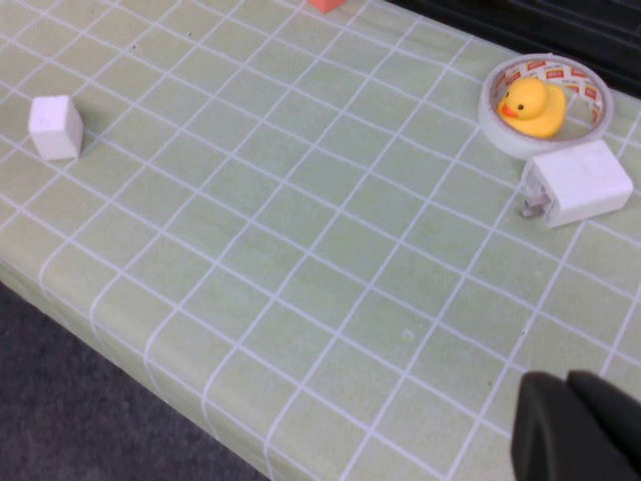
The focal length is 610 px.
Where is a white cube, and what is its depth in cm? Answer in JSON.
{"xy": [54, 117], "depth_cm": 43.3}
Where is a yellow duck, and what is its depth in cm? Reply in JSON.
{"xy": [531, 107], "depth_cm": 42.0}
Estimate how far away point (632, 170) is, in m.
0.431
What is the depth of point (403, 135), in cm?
45.4
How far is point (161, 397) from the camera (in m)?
0.433
